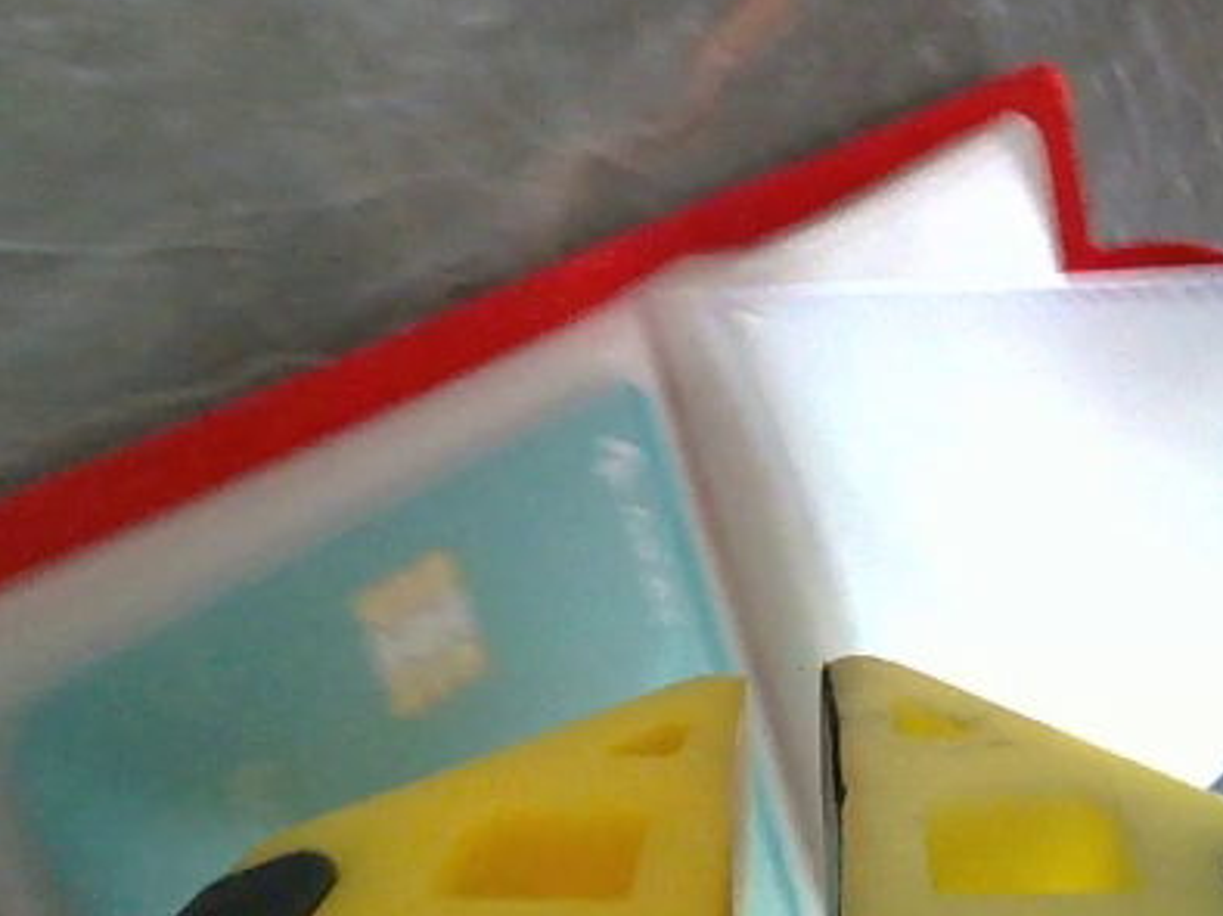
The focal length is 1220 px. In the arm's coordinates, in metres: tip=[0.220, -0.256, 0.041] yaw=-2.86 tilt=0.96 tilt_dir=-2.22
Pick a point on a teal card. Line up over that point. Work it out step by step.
Teal card: at (523, 597)
Going straight down, the gripper lands at: (621, 684)
Gap right in the picture ≈ -0.010 m
Gap up in the picture ≈ 0.009 m
Picture right, in the arm's axes = (cos(yaw), sin(yaw)) = (cos(-2.86), sin(-2.86)) = (-0.961, -0.278)
Picture up, in the arm's axes = (-sin(yaw), cos(yaw)) = (0.278, -0.961)
Move = gap right × picture right + gap up × picture up = -0.010 × (-0.961, -0.278) + 0.009 × (0.278, -0.961) = (0.012, -0.006) m
Target = tip + move = (0.220, -0.256) + (0.012, -0.006) = (0.232, -0.262) m
Length of the move = √(0.012² + (-0.006)²) = 0.013 m
Lined up to begin with (within 0.02 m)? 0.013 < 0.02, so yes
